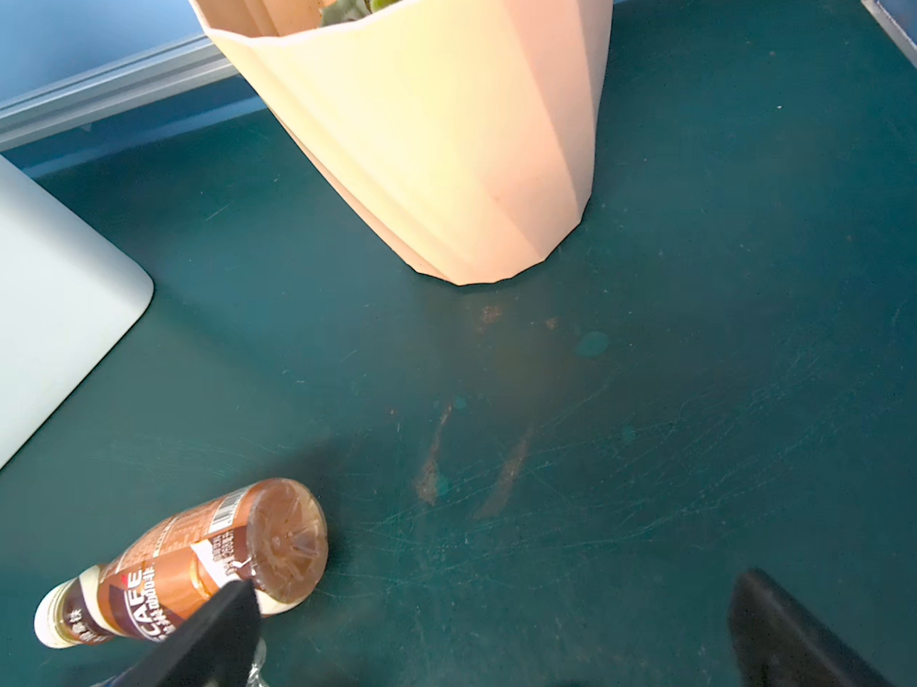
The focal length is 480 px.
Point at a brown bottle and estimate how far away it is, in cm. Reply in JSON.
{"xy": [258, 533], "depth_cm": 21.3}
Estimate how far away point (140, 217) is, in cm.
47.0
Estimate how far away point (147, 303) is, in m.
0.403
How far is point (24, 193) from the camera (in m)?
0.312
